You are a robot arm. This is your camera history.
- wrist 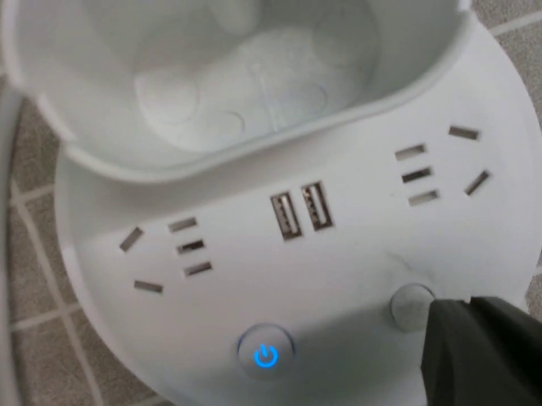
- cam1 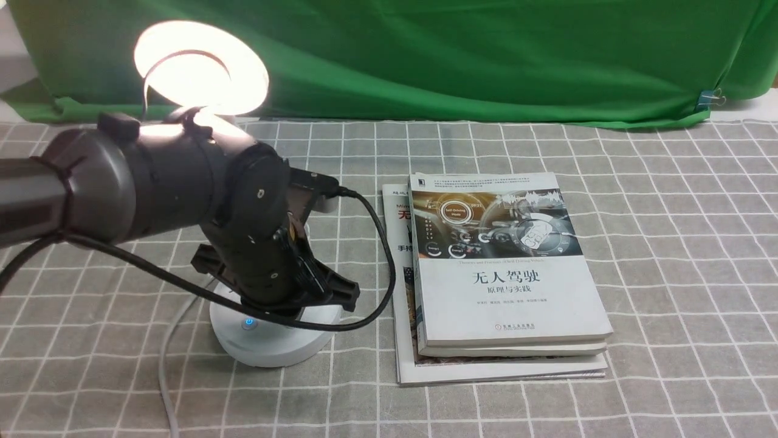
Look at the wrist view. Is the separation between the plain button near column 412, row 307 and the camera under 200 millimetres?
Yep.

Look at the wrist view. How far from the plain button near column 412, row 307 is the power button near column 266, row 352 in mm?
43 millimetres.

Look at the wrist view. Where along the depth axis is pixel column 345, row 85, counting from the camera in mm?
140 millimetres.

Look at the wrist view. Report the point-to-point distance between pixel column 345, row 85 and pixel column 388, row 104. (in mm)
53 millimetres.

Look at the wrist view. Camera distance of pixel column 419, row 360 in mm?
144 millimetres.

